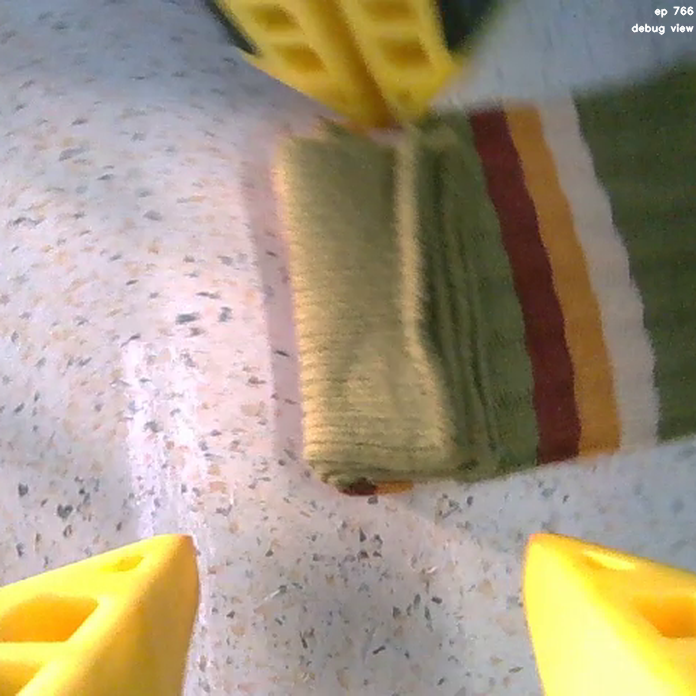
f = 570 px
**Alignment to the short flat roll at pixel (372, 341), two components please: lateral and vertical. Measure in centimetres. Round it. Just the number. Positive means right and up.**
(0, 2)

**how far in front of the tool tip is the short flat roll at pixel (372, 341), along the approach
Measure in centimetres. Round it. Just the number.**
5

